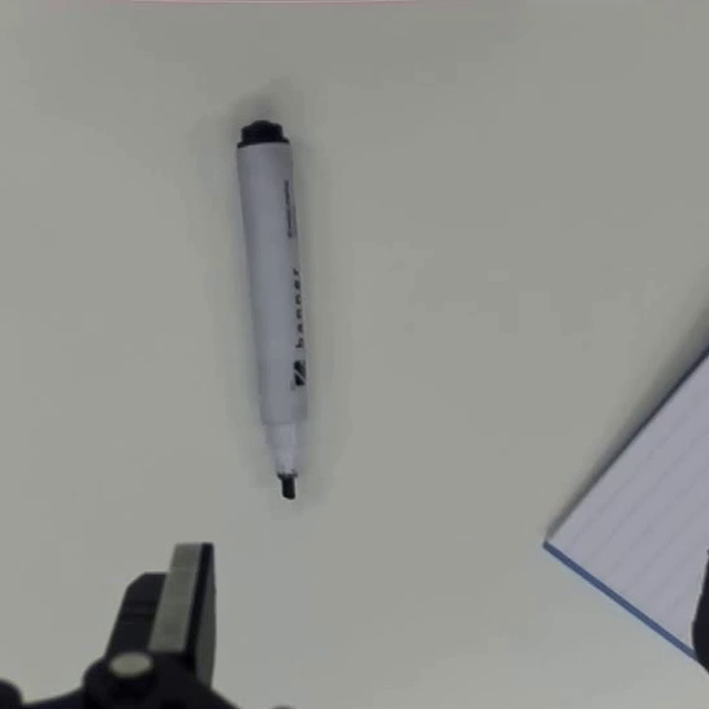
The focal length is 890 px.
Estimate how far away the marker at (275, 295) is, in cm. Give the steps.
Real size ≈ 12.1 cm
Opposite edges: (261, 121), (292, 498)
Size in the image = √((292 - 261)² + (498 - 121)²) = 378 px
Depth = focal length × real size / size in the image = 890 × 12.1 / 378 = 28.5 cm
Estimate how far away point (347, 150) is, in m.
0.289
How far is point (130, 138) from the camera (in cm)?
29.7
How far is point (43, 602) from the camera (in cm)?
32.9
